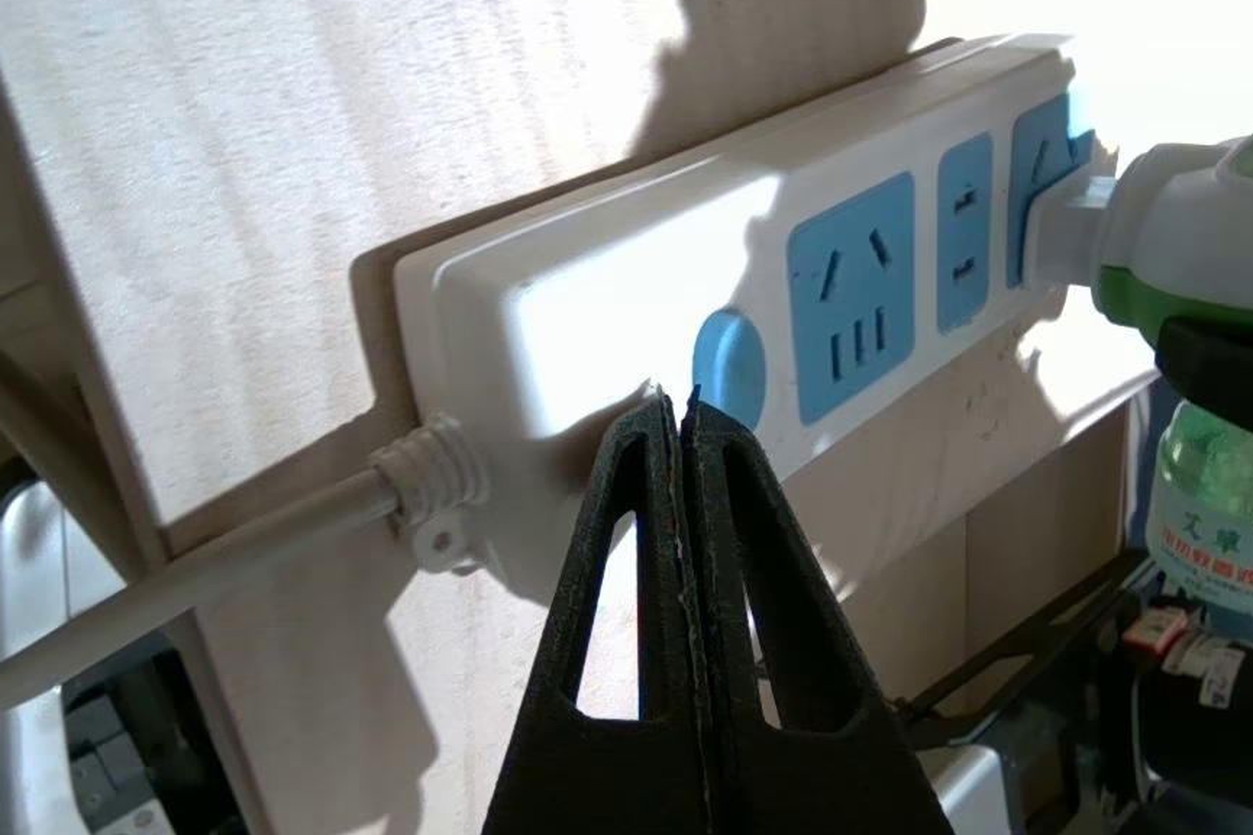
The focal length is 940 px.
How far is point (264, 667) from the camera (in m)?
0.131
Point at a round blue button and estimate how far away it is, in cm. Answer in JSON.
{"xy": [729, 347], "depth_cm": 14.3}
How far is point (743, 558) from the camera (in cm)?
11.0
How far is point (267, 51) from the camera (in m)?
0.115
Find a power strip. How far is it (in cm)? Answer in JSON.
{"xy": [787, 267], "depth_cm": 15.1}
